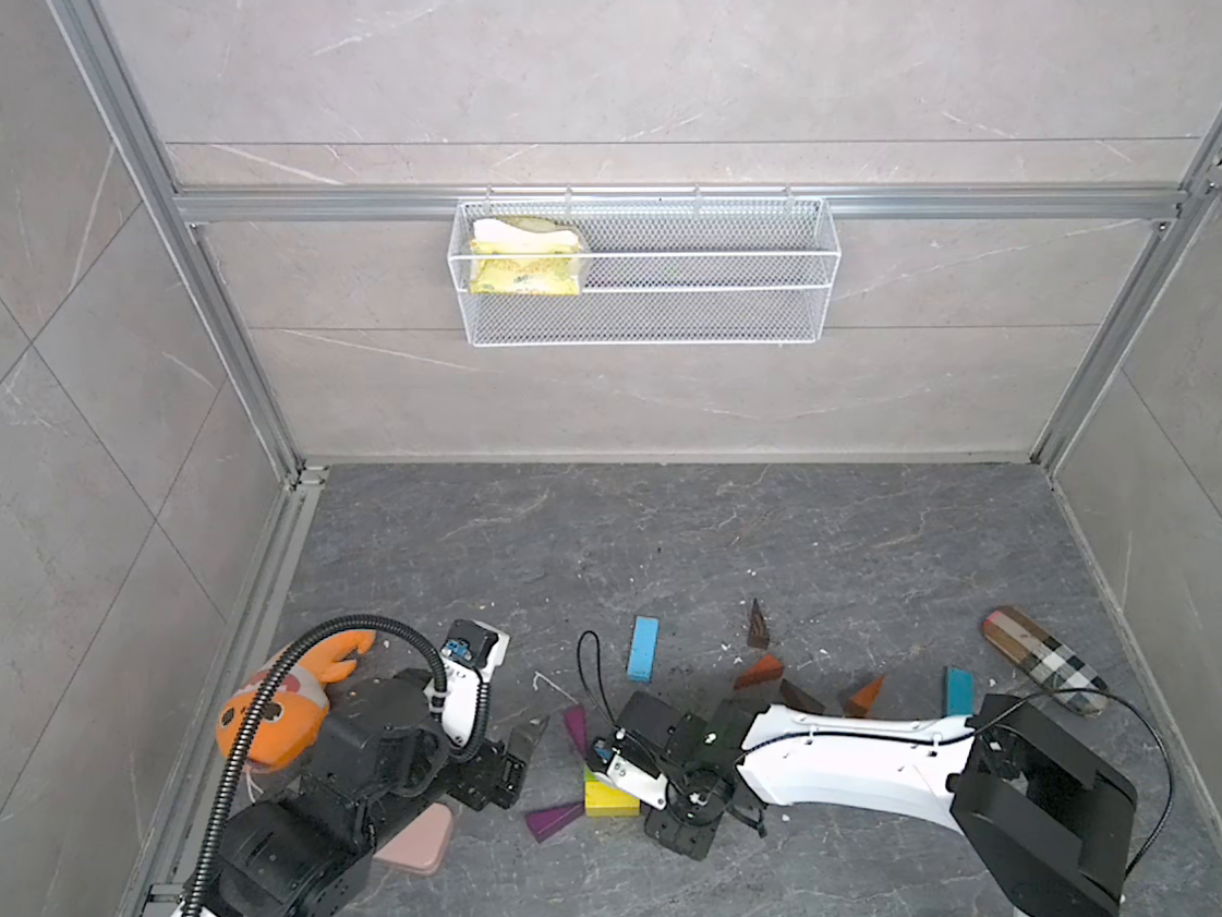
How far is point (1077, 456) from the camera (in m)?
1.233
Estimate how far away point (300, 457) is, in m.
1.256
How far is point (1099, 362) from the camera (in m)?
1.103
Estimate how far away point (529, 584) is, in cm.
108.4
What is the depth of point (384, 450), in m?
1.255
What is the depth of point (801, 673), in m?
0.999
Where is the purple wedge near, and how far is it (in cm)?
(545, 822), 85.8 cm
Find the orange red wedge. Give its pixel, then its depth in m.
(770, 668), 0.971 m
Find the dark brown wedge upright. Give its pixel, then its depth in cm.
(759, 636), 100.4 cm
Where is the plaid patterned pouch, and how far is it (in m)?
(1055, 670), 0.968 m
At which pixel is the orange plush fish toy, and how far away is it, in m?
(301, 701), 0.884 m
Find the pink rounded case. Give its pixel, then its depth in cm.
(423, 847), 83.9 cm
